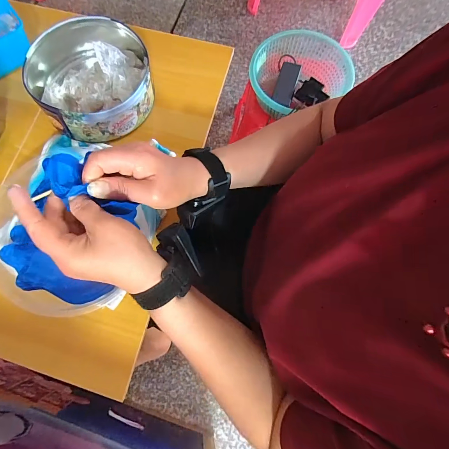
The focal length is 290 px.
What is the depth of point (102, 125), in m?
0.43
